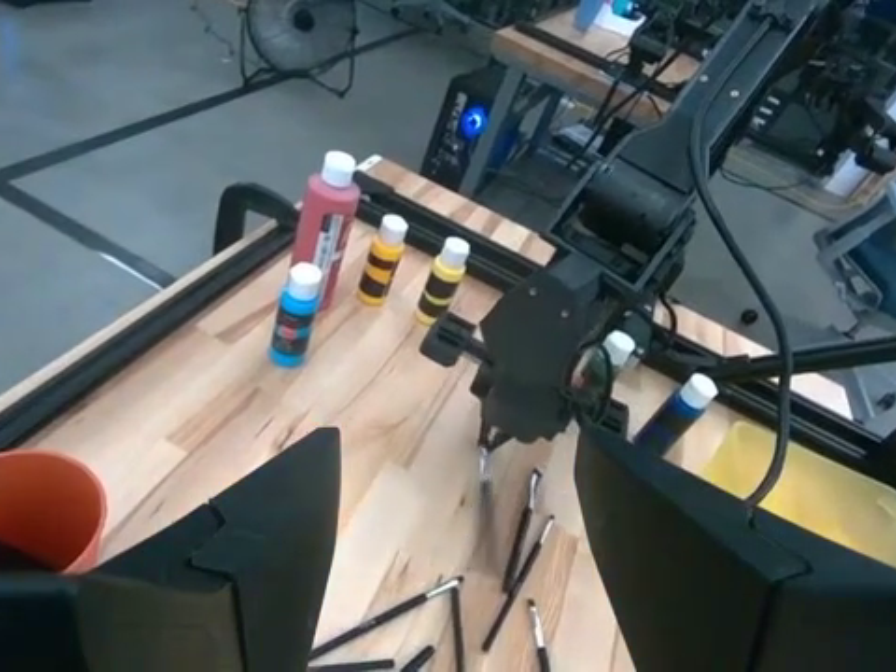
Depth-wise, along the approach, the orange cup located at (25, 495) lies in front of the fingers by 7.0 in.
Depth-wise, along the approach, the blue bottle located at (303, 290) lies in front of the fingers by 15.7 in.
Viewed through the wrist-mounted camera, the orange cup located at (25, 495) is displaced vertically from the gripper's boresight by 5.2 in down.
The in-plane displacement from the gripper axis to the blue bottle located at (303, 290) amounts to 4.2 in left and 3.1 in down.
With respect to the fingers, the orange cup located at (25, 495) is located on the left.
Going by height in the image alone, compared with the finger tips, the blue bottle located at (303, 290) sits higher.
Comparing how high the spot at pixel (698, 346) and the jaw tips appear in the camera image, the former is higher.
